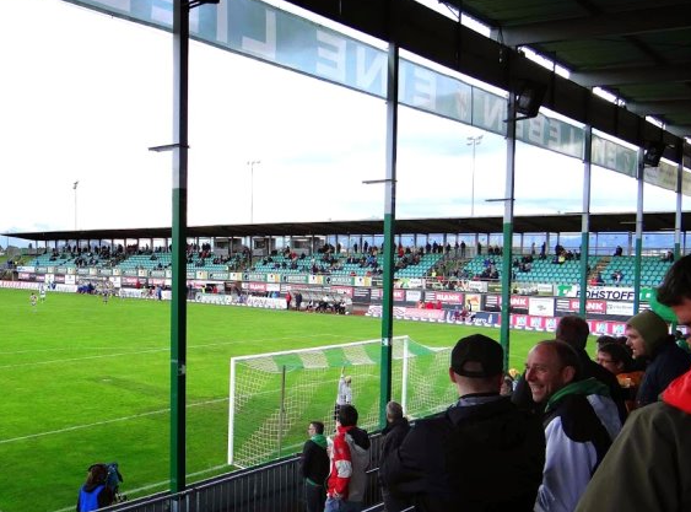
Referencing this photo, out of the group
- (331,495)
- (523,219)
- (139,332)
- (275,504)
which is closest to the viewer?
(331,495)

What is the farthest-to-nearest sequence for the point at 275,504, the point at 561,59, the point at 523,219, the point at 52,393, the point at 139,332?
the point at 523,219, the point at 139,332, the point at 52,393, the point at 561,59, the point at 275,504

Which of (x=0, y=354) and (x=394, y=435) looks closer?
(x=394, y=435)

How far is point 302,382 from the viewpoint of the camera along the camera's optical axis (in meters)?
17.2

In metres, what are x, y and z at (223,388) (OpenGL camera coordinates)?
(-3.31, -3.61, -16.89)

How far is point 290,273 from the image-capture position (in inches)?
1864

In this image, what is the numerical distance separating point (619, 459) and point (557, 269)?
40385 mm

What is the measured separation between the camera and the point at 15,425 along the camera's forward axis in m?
12.9

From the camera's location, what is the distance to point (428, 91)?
1003 centimetres

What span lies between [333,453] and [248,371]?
40.6 ft

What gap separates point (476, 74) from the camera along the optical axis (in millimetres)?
10216

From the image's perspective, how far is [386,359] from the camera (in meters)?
8.81

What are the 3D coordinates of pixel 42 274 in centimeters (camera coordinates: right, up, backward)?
(-3055, -186, -6247)

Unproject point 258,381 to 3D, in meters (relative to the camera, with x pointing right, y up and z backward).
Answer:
(-2.33, -3.34, -16.56)

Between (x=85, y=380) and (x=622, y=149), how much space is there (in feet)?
53.1

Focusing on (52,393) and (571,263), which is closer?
(52,393)

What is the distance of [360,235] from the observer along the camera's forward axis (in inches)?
2032

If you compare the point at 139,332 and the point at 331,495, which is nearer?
the point at 331,495

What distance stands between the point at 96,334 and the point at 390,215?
21874 millimetres

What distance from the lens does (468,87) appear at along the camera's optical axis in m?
10.9

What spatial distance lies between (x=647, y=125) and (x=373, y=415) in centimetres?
1060

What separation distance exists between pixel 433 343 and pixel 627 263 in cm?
1847

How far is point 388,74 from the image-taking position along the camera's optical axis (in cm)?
873
